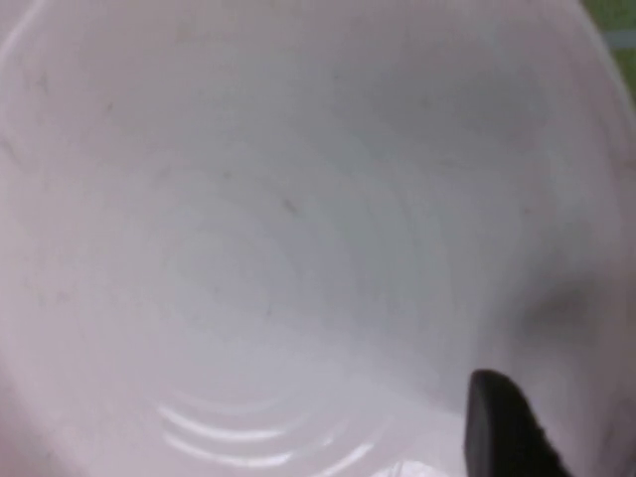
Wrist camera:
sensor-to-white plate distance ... 15 cm
